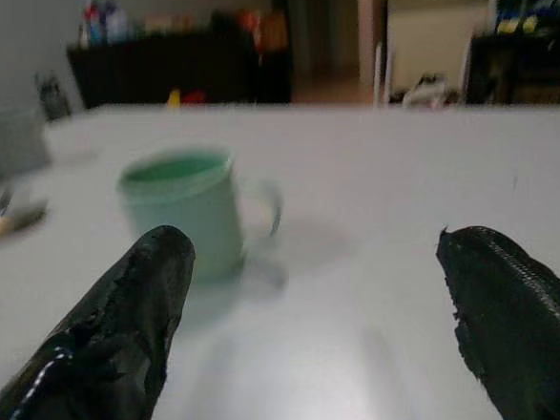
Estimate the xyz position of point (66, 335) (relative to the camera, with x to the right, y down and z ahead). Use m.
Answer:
(-0.033, 0.020, 0.061)

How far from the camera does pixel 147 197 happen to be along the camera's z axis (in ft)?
0.79

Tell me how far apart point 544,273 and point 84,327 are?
8.1cm

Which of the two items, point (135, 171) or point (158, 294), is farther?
point (135, 171)

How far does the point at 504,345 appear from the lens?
0.244 feet

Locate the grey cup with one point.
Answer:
(14, 140)

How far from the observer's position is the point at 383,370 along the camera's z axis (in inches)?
7.90

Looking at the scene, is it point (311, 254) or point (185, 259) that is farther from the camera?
point (311, 254)

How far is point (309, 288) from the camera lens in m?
0.27

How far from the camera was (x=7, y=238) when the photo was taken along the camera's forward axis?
1.259 feet

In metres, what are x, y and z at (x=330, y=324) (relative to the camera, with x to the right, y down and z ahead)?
(0.031, 0.069, 0.234)

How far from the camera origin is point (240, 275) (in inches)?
11.27

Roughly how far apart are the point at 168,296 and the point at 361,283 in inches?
7.79

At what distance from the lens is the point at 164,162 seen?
0.30m

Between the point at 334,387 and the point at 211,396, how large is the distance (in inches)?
2.49

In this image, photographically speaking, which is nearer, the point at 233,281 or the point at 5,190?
the point at 233,281

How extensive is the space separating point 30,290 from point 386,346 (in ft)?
0.88

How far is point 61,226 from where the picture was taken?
0.39m
